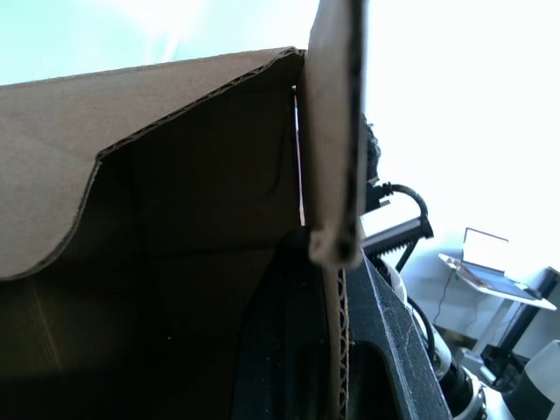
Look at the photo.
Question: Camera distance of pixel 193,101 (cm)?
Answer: approximately 5.7 centimetres

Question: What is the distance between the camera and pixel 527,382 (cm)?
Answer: approximately 31.6 centimetres

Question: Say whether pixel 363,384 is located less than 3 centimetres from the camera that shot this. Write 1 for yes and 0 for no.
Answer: 0

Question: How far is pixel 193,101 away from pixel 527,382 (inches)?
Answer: approximately 15.7 inches

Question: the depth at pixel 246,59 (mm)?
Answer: approximately 59 millimetres

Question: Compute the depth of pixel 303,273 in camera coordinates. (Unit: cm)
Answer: approximately 7.2 centimetres

